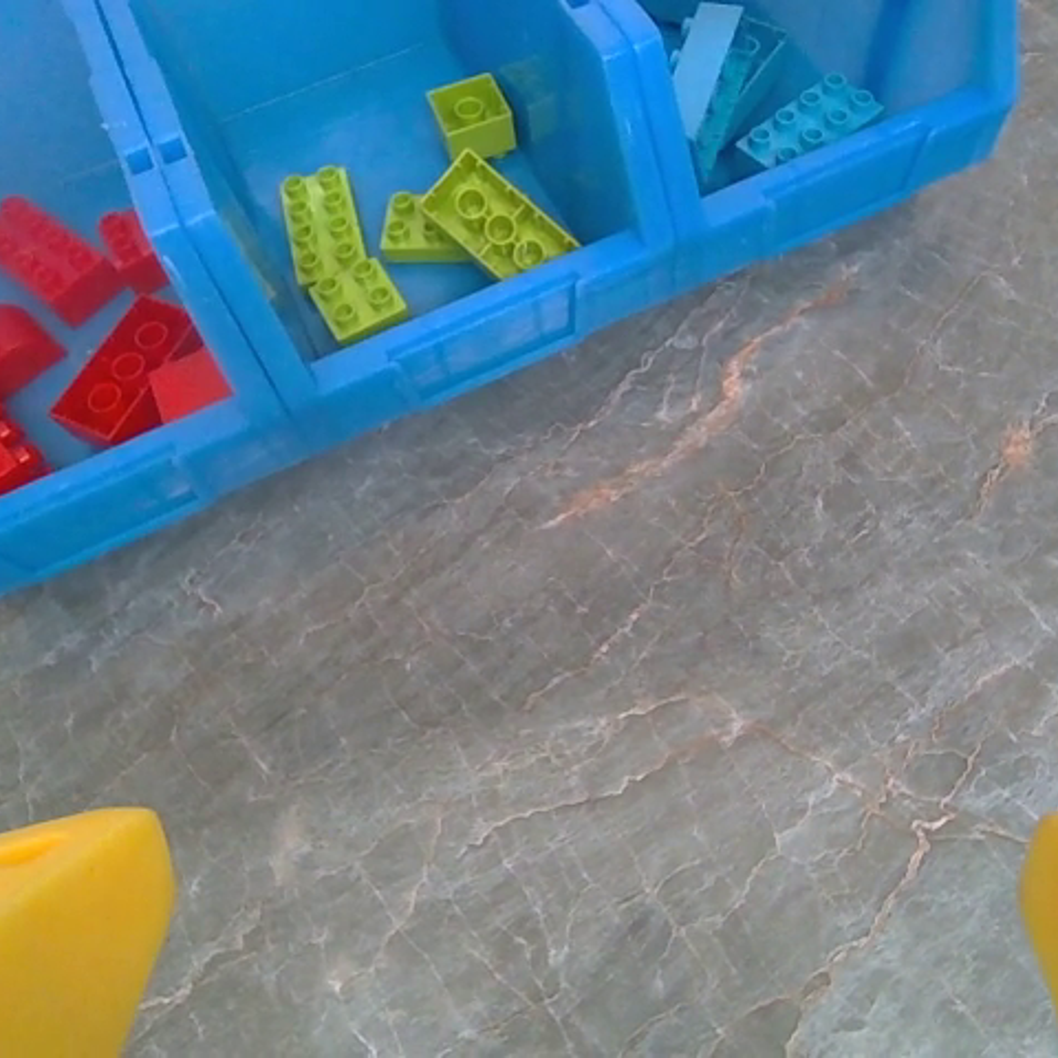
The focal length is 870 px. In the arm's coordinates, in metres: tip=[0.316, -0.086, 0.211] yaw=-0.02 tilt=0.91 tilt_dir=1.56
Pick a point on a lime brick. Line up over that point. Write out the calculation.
Lime brick: pixel (477, 208)
Going straight down, the gripper lands at: (615, 918)
Offset right in the image ≈ -0.051 m
Offset up in the image ≈ 0.273 m
Image right, in the arm's axes = (cos(yaw), sin(yaw)) = (cos(-0.02), sin(-0.02)) = (1.000, -0.020)
Image up, in the arm's axes = (-sin(yaw), cos(yaw)) = (0.020, 1.000)
Move = offset right × image right + offset up × image up = -0.051 × (1.000, -0.020) + 0.273 × (0.020, 1.000) = (-0.046, 0.274) m
Target = tip + move = (0.316, -0.086) + (-0.046, 0.274) = (0.270, 0.188) m
Length of the move = √((-0.046)² + 0.274²) = 0.278 m
Lined up already (within 0.02 m)? 0.278 ≥ 0.02, so no
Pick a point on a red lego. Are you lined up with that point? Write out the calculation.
Red lego: pixel (27, 243)
Going straight down, the gripper lands at: (615, 918)
Offset right in the image ≈ -0.257 m
Offset up in the image ≈ 0.275 m
Image right, in the arm's axes = (cos(yaw), sin(yaw)) = (cos(-0.02), sin(-0.02)) = (1.000, -0.020)
Image up, in the arm's axes = (-sin(yaw), cos(yaw)) = (0.020, 1.000)
Move = offset right × image right + offset up × image up = -0.257 × (1.000, -0.020) + 0.275 × (0.020, 1.000) = (-0.252, 0.280) m
Target = tip + move = (0.316, -0.086) + (-0.252, 0.280) = (0.064, 0.194) m
Length of the move = √((-0.252)² + 0.280²) = 0.377 m
Lined up (within 0.02 m)? 0.377 ≥ 0.02, so no
